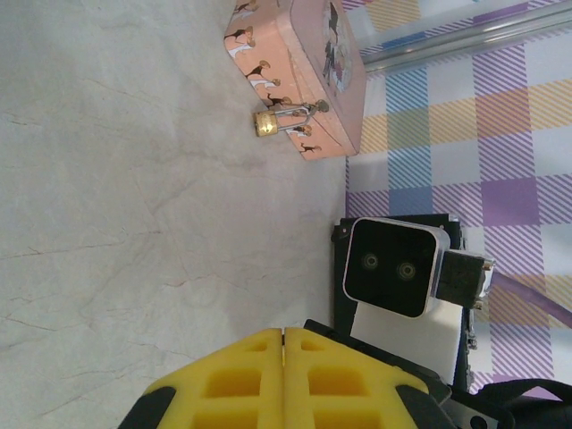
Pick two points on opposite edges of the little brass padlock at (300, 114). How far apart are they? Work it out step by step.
Real size: about 9.7 cm
Edge pixels: (254, 125), (328, 109)
Size in the image = sqrt((328 - 254)^2 + (125 - 109)^2) = 76 px
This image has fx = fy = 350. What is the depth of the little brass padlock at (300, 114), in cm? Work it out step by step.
Depth = focal length * real size / size in the image = 350 * 9.7 / 76 = 44.7 cm
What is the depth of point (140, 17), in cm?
29.5
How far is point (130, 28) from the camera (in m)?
0.285
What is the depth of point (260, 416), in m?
0.055
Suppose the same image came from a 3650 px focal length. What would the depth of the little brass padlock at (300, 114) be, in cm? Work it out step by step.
Depth = focal length * real size / size in the image = 3650 * 9.7 / 76 = 465.9 cm
